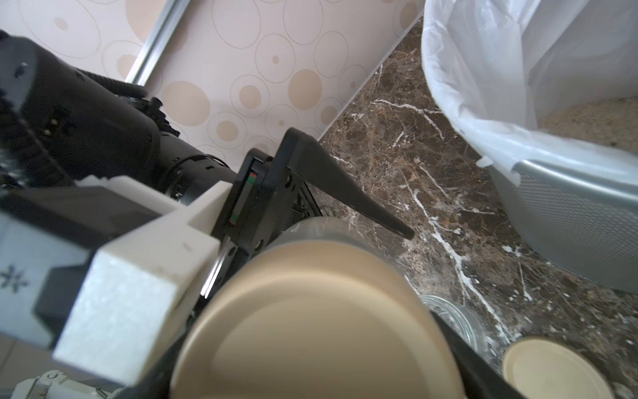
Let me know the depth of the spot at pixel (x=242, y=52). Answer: approx. 54.1 cm
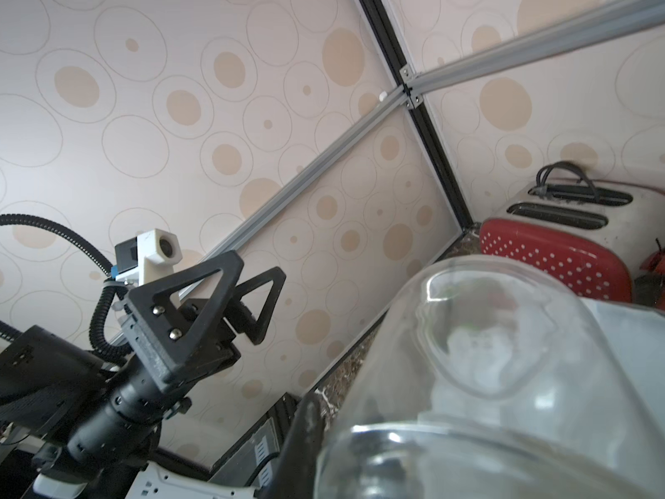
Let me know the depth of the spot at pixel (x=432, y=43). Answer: approx. 56.6 cm
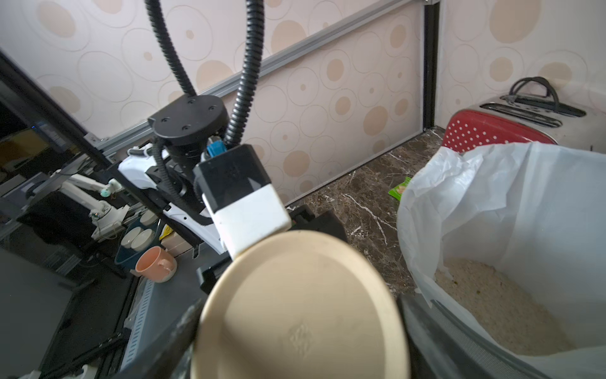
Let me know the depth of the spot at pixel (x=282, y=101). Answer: approx. 66.0 cm
